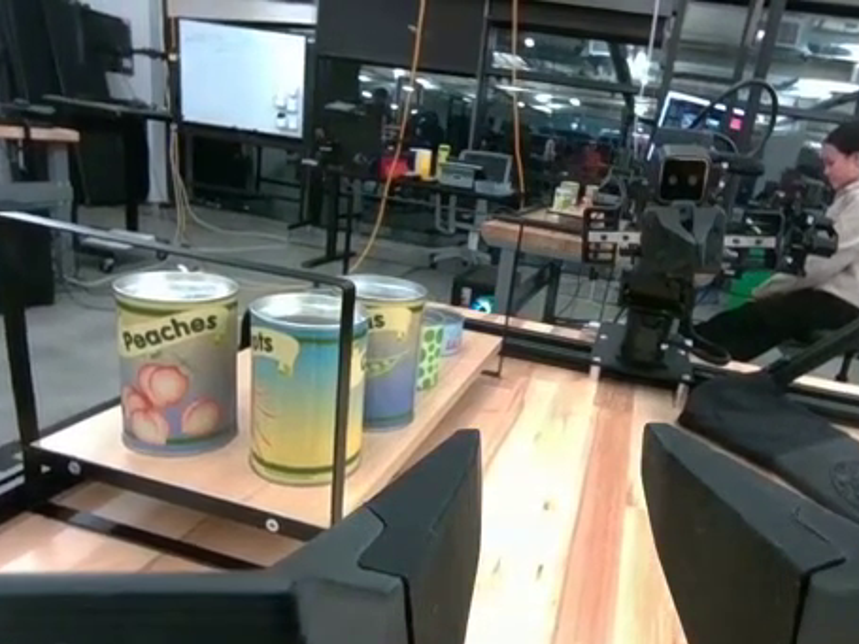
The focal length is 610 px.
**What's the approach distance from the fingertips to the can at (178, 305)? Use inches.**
I'd say 9.2 in.

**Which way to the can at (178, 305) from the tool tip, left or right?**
Looks like left.

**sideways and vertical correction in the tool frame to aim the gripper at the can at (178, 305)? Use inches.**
Move the gripper 7.7 in to the left and 1.6 in down.

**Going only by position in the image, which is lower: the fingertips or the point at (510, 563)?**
The point at (510, 563) is lower in the image.

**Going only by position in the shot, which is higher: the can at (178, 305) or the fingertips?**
The can at (178, 305) is higher in the shot.

